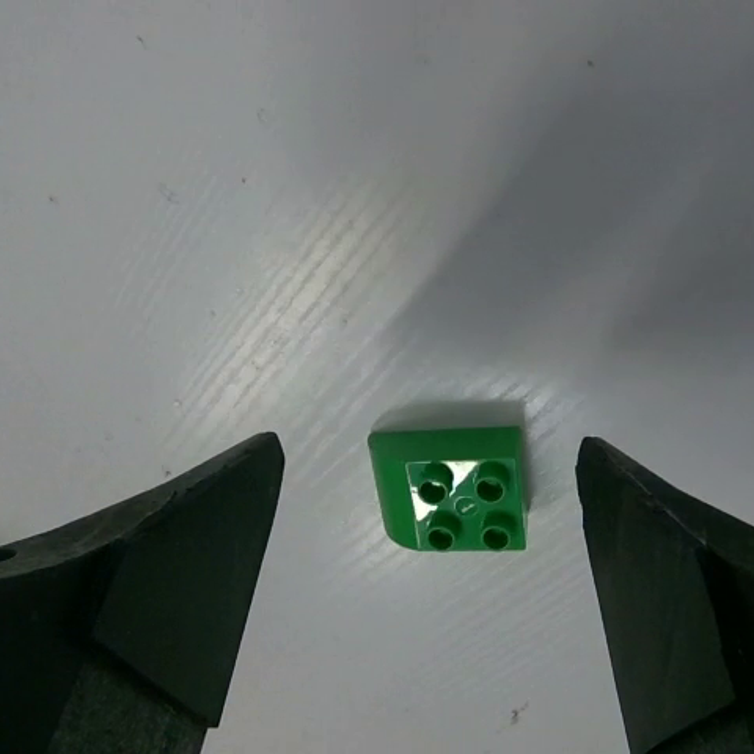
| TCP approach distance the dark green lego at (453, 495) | 0.9 cm |
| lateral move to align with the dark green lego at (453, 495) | 0.6 cm to the right |
